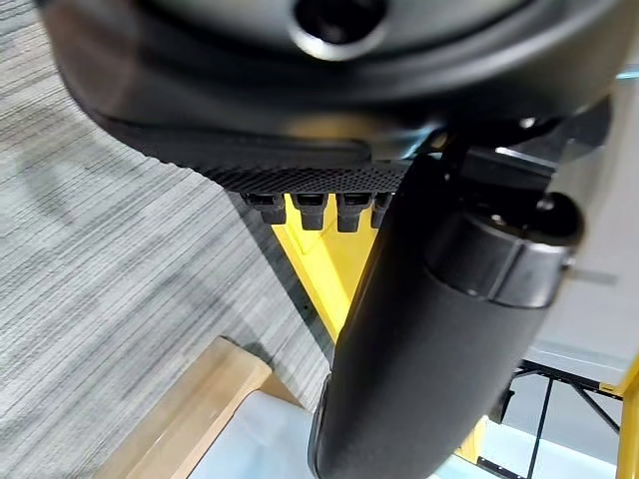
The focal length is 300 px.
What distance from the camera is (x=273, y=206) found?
13.1 centimetres

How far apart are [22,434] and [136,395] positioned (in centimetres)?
18.4

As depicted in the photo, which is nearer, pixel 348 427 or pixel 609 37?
pixel 609 37

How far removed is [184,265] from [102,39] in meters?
0.719

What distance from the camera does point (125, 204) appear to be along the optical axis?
0.577 meters

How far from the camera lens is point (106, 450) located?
24.44 inches

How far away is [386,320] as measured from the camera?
0.202 feet

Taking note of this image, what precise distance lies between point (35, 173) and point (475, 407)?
2.157ft

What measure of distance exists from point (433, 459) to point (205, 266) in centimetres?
73.8

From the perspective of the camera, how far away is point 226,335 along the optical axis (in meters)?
0.818

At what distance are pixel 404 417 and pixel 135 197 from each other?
67.1 cm

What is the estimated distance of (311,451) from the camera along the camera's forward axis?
0.093m

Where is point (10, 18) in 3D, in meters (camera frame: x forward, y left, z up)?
(0.409, 0.458, 0.332)

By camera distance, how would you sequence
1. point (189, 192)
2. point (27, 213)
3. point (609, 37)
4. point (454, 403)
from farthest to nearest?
point (189, 192), point (27, 213), point (454, 403), point (609, 37)

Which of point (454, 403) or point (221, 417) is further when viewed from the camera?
point (221, 417)

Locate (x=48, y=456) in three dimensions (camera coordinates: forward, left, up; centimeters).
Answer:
(53.8, 51.5, -36.9)

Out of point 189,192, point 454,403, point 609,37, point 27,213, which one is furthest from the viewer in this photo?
point 189,192

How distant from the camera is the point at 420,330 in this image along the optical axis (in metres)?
0.058

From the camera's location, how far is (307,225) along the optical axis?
16.5cm

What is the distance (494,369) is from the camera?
59mm

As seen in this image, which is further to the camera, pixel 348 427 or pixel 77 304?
pixel 77 304

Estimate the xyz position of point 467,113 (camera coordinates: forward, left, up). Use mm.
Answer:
(50, -22, 23)

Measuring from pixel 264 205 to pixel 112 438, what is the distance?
77.2 cm
